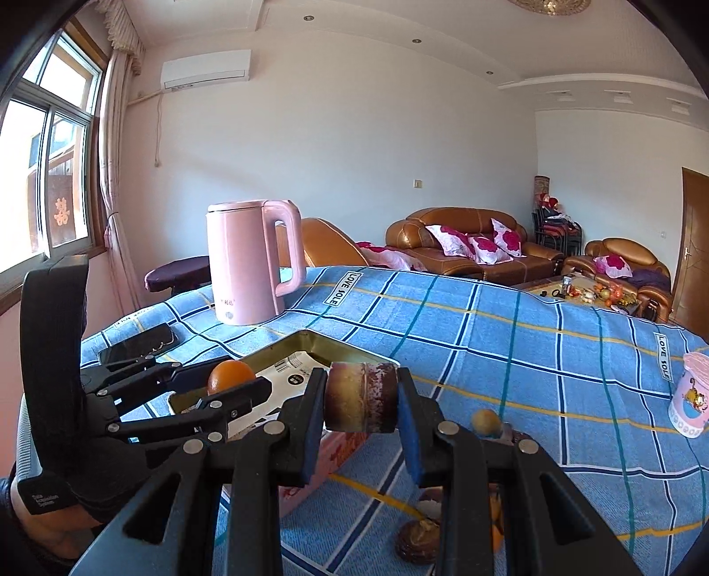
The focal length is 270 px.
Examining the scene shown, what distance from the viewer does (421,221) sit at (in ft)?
8.289

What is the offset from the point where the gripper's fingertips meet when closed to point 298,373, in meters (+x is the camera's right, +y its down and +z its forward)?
(-0.075, 0.048, 0.198)

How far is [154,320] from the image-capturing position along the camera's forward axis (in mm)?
412

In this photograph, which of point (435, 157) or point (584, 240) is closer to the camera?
point (435, 157)

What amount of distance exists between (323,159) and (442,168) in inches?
53.91

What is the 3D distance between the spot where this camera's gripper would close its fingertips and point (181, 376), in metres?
0.125

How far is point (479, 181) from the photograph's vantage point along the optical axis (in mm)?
2920

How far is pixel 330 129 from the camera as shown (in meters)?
2.096

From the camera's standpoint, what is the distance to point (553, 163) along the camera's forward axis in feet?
9.808

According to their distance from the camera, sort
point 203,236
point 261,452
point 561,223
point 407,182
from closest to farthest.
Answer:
point 261,452
point 203,236
point 407,182
point 561,223

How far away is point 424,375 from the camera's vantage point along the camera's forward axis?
314mm

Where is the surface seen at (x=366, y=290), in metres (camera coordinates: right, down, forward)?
(0.016, -0.026, 0.494)

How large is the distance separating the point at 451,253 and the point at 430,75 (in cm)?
219.2

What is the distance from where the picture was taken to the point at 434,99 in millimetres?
2335

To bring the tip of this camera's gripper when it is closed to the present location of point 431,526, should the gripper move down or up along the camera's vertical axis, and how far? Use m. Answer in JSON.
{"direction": "down", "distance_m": 0.106}

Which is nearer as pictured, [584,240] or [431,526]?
[431,526]

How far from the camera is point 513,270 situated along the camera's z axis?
7.354 ft

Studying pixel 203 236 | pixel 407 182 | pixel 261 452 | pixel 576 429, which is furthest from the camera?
pixel 407 182

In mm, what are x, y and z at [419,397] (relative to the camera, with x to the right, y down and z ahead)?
(23, 34, 96)

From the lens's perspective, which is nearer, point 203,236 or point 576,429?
point 576,429

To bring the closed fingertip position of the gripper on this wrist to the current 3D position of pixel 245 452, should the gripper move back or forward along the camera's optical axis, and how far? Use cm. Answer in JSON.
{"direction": "back", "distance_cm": 6.5}

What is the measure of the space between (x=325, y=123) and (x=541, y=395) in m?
2.566

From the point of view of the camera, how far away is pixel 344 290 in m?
0.509

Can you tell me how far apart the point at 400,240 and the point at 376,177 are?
67.9cm

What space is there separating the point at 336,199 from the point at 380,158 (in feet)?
2.048

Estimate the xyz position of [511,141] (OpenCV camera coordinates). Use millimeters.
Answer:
(2212, -2361, 2923)

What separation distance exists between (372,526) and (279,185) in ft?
7.857
